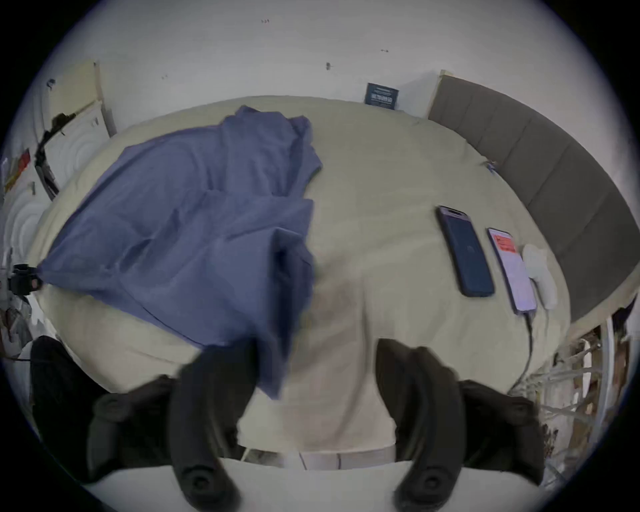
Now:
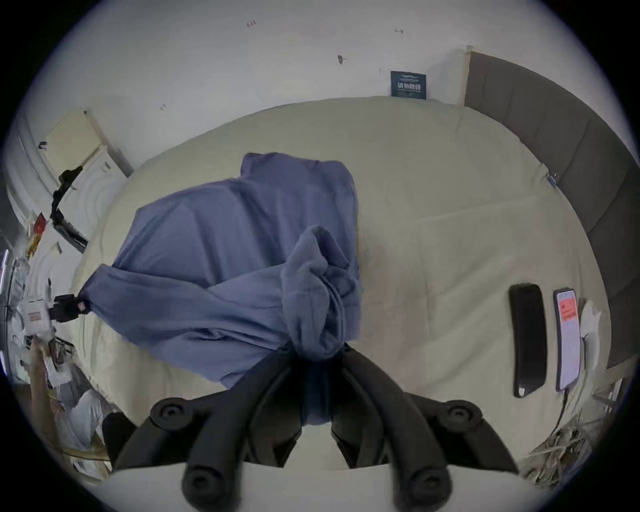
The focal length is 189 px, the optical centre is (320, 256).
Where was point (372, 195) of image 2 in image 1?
[322, 142]
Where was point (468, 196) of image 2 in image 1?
[400, 154]
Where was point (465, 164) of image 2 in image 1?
[404, 141]
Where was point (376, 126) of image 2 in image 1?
[339, 114]
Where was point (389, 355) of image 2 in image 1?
[320, 219]
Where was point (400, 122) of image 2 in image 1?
[360, 115]
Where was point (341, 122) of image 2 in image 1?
[312, 109]
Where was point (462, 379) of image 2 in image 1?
[393, 253]
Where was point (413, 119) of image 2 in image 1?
[372, 115]
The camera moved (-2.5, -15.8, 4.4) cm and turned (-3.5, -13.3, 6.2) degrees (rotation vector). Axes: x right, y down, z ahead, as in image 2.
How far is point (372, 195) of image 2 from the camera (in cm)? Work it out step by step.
Match in image 1: (322, 142)
Lens distortion: too large to triangulate
Depth by eye ≈ 26.8 cm
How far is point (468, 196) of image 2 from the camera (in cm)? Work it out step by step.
Match in image 1: (400, 154)
Lens distortion: too large to triangulate
Depth by eye ≈ 23.8 cm
